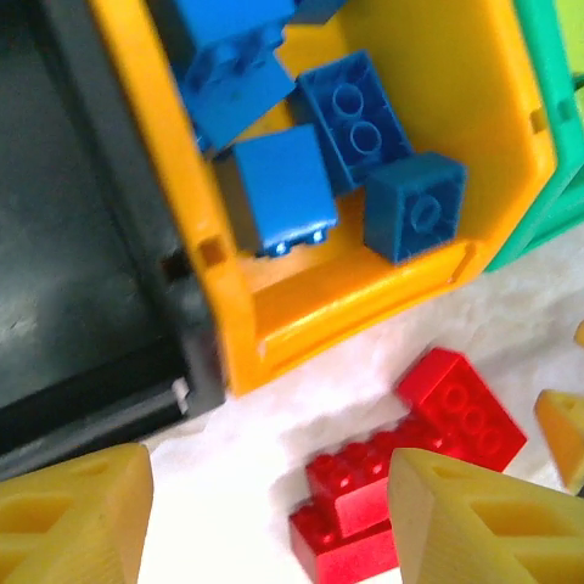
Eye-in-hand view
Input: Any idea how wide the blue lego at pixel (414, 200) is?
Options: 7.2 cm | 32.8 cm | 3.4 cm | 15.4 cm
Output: 3.4 cm
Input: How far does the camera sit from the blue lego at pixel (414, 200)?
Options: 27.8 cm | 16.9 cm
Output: 16.9 cm
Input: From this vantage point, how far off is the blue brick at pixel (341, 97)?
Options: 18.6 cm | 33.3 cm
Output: 18.6 cm
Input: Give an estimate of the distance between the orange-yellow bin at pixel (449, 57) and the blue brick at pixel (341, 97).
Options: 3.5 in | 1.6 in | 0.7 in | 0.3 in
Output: 1.6 in
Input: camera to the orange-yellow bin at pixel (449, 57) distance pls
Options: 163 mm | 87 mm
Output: 163 mm
